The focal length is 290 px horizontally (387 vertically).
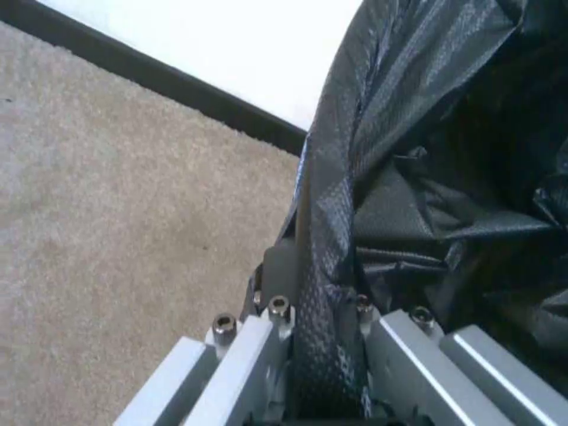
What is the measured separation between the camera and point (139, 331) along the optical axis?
0.390m

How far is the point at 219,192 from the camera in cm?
51.0

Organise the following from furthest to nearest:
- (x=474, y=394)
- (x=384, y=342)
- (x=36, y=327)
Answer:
(x=36, y=327) → (x=384, y=342) → (x=474, y=394)

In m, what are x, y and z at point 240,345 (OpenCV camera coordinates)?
(-0.012, 0.028, 0.085)

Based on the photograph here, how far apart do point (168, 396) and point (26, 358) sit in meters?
0.389

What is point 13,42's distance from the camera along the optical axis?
1.509ft

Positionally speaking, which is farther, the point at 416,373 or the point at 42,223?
the point at 42,223

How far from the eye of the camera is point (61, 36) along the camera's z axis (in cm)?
47.1

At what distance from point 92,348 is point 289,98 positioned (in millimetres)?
406

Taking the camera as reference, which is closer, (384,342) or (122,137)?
(384,342)

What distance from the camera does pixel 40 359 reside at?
0.342 meters

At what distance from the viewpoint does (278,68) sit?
0.466 m

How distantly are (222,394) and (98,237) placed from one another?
0.422 m

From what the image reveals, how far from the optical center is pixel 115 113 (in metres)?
0.485

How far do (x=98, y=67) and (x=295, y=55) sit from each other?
347mm

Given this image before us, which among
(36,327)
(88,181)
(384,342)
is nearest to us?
(384,342)

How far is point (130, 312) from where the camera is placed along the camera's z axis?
0.394 meters

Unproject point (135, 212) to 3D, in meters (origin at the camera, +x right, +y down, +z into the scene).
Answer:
(-0.226, -0.006, 0.443)

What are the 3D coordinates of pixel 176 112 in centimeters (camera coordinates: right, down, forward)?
(-19.4, -14.5, 52.8)

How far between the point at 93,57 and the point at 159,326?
1.203ft

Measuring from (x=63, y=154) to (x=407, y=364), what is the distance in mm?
518

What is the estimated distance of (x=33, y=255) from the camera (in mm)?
375
